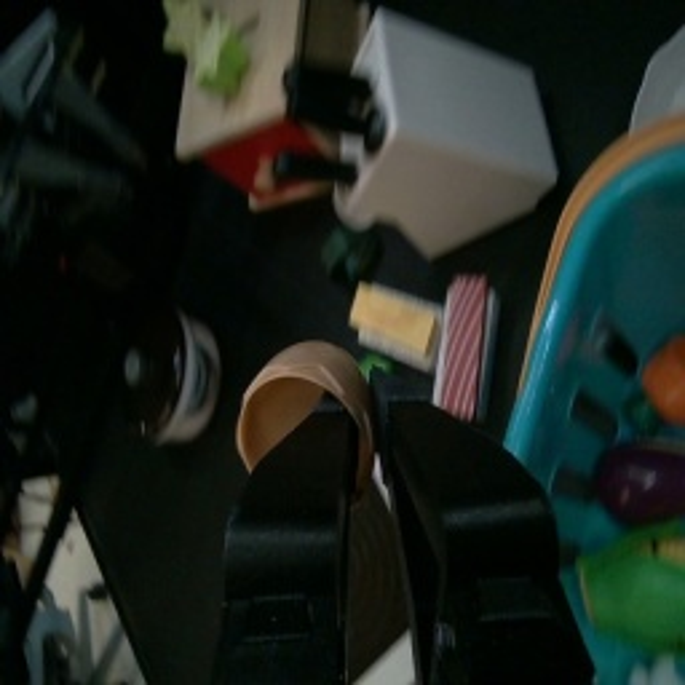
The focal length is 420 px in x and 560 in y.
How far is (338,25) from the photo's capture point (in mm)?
389

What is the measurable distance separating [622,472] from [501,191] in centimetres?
14.6

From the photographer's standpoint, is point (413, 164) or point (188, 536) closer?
point (413, 164)

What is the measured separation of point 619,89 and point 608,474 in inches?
7.60

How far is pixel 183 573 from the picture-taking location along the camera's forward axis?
44.8 centimetres

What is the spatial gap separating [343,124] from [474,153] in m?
0.080

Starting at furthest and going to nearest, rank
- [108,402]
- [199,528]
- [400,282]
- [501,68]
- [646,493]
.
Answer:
[108,402] → [199,528] → [400,282] → [501,68] → [646,493]

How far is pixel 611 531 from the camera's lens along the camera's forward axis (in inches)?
9.41

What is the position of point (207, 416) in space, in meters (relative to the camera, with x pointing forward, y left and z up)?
(0.454, 0.148, -0.061)

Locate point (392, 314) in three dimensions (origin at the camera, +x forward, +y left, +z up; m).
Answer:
(0.327, -0.037, 0.015)

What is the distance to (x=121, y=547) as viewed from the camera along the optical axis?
51.8 centimetres

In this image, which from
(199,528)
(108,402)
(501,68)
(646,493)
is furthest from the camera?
(108,402)

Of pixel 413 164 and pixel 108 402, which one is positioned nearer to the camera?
pixel 413 164

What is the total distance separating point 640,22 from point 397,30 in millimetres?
171

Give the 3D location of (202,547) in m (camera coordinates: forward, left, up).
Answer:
(0.439, 0.150, -0.163)

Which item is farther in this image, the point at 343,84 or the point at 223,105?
the point at 223,105

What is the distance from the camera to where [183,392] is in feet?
1.372

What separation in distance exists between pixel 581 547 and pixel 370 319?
0.182 metres

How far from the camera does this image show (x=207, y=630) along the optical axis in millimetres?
418

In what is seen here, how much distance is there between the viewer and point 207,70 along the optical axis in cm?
34.7

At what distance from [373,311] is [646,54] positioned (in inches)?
8.83

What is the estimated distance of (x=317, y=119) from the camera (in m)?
0.227

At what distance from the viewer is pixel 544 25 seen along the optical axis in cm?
31.8
